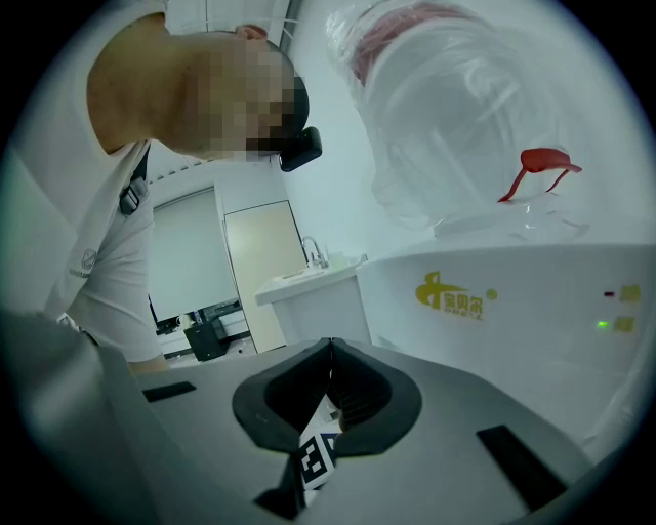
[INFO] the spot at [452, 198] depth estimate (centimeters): 13
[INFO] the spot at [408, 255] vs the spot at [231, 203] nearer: spot at [408, 255]
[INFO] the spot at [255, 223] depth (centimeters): 179
